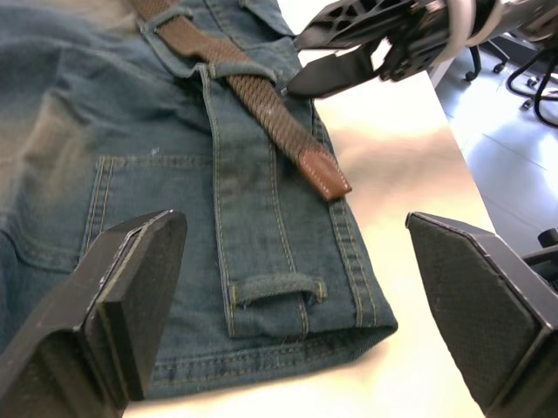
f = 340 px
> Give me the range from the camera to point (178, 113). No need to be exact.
27 centimetres
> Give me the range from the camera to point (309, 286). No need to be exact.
19 centimetres
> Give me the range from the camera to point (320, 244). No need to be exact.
21 centimetres
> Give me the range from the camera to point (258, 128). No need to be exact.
25 centimetres
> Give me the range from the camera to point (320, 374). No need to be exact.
18 centimetres
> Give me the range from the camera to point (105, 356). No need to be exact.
6 centimetres
